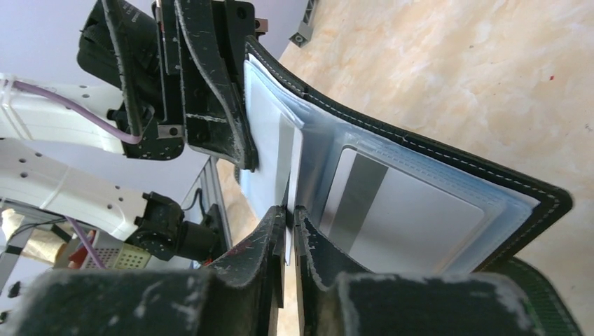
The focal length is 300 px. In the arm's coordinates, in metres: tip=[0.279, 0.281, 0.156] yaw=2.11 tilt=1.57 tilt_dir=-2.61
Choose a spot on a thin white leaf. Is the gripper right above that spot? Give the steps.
Thin white leaf: pixel (291, 164)
Spot straight below the gripper: (439, 280)
Offset right in the image ≈ 0.019 m, ignoring height (the point only appears left of the landing spot because of the viewpoint)
Offset up in the image ≈ 0.010 m
Image right, in the arm's axes = (cos(yaw), sin(yaw)) = (cos(2.11), sin(2.11)) = (-0.513, 0.858)
Image up, in the arm's axes = (-sin(yaw), cos(yaw)) = (-0.858, -0.513)
Move = offset right × image right + offset up × image up = 0.019 × (-0.513, 0.858) + 0.010 × (-0.858, -0.513) = (-0.018, 0.011) m
New position = tip + move = (0.279, 0.281) + (-0.018, 0.011) = (0.261, 0.292) m
Distance to move = √((-0.018)² + 0.011²) = 0.021 m
Lined up (within 0.02 m)? 0.021 ≥ 0.02, so no
